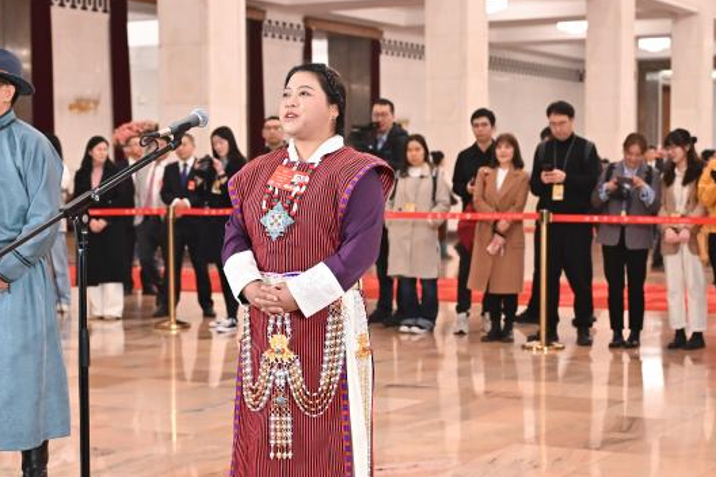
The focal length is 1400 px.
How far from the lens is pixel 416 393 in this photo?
7645mm

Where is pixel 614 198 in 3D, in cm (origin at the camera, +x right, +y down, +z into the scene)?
(173, -27, 938)

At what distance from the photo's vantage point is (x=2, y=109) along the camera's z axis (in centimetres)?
516

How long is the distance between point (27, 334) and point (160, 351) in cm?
444

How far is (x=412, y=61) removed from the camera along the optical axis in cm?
2639

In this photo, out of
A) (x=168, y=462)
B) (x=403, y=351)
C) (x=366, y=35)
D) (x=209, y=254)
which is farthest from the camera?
(x=366, y=35)

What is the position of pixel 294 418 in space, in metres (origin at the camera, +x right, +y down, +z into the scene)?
(-0.17, 0.49, 3.83)

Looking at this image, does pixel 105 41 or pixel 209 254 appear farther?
pixel 105 41

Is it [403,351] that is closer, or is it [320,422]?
[320,422]

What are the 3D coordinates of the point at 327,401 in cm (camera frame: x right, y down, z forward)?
(-8, 45, 381)

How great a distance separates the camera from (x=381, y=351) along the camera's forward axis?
30.8ft

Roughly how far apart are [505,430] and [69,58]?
14.2 meters

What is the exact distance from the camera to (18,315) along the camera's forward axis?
5077mm

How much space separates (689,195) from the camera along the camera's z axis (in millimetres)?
9547

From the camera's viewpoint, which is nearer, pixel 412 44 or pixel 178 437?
pixel 178 437

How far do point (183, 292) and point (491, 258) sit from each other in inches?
207

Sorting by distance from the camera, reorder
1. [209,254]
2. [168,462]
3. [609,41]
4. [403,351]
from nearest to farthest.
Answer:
[168,462], [403,351], [209,254], [609,41]

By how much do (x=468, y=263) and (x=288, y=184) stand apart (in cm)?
685

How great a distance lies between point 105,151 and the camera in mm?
11935

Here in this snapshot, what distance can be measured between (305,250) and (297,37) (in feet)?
64.6

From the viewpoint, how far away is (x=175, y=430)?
663cm

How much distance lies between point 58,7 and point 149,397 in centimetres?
1273

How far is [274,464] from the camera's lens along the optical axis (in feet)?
12.6
